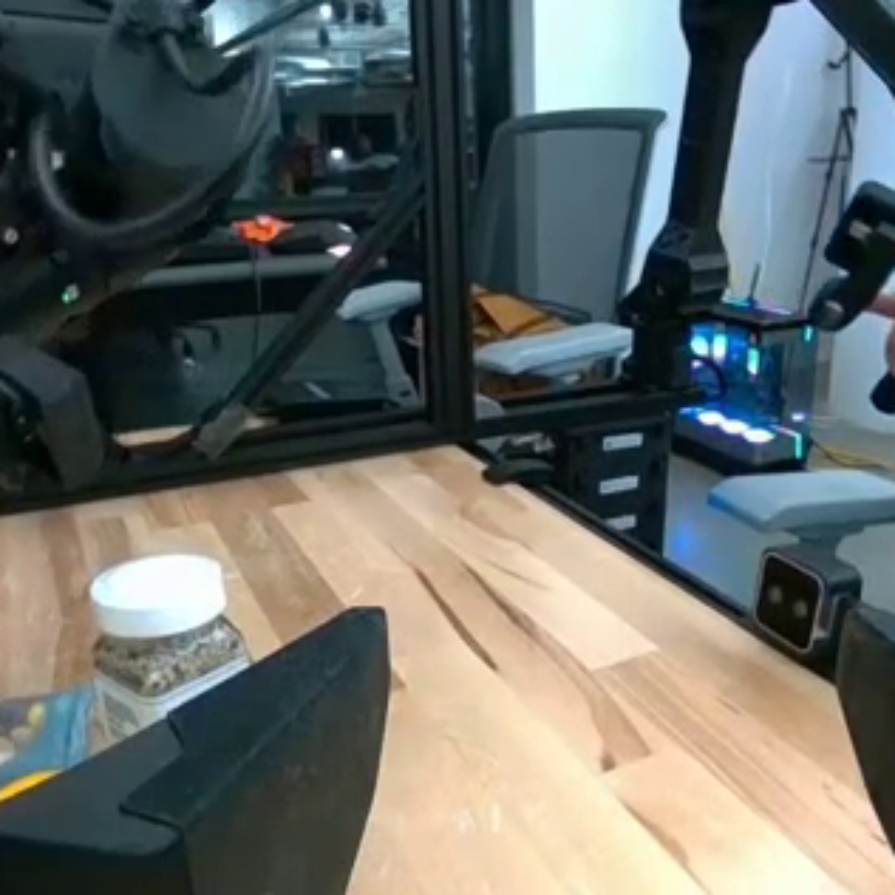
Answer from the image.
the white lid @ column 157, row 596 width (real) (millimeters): 44
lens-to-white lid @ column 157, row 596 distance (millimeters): 317
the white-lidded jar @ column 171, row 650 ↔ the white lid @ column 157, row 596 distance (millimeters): 19
